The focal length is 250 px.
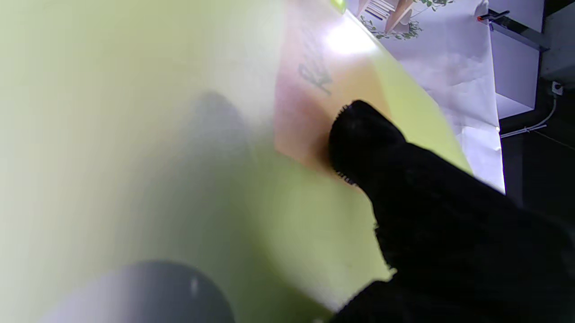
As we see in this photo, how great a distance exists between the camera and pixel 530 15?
1.770 m

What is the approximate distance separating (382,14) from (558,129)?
2.053m

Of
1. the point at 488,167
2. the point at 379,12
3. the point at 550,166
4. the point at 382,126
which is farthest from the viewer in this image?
the point at 550,166

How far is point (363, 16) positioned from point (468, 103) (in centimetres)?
49.9

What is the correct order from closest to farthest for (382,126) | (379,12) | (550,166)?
(382,126), (379,12), (550,166)

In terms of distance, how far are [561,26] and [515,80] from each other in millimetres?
543

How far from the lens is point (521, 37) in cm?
172.6

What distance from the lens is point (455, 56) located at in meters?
0.915

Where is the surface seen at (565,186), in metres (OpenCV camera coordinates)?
(2.140, 0.165, 1.805)

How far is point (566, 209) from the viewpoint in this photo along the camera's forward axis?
5.715 ft

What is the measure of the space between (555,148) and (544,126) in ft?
0.674

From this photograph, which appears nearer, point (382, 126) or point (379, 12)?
point (382, 126)

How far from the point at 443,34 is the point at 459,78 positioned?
0.680 ft

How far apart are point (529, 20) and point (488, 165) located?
185.5 cm

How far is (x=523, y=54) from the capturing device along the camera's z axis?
1731 millimetres

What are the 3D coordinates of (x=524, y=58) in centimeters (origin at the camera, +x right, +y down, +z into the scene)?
(174.8, -76.3, 172.8)

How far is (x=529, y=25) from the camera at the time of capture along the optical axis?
175.2 cm

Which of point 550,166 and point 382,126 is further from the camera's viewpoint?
point 550,166

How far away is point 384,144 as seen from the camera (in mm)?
78

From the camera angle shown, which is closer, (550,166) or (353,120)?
(353,120)

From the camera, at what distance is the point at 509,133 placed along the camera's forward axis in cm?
179.8

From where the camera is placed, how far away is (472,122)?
2.681ft

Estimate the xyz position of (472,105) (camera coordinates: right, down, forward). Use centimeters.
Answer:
(67.7, -21.1, 86.3)
